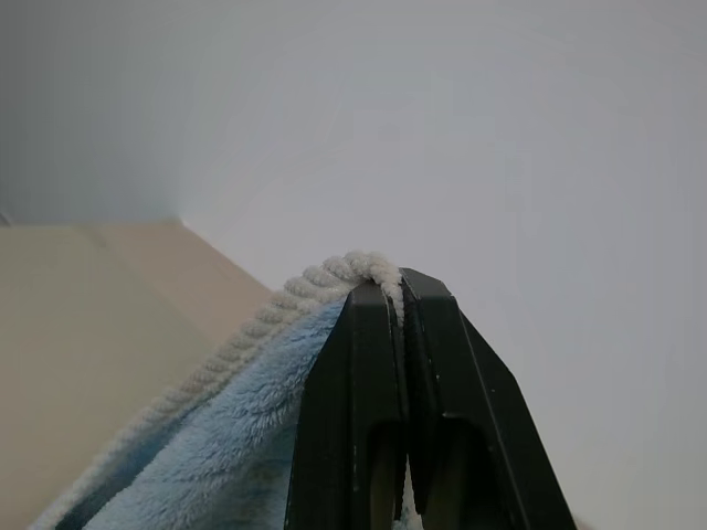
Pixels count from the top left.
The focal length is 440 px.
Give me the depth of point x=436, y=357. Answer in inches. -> 2.7
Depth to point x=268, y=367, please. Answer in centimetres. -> 9.0
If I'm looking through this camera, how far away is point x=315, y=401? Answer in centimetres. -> 6.4
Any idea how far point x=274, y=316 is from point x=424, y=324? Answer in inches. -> 1.5
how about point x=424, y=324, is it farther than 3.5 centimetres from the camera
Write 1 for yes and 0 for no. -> 1
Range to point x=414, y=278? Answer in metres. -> 0.087
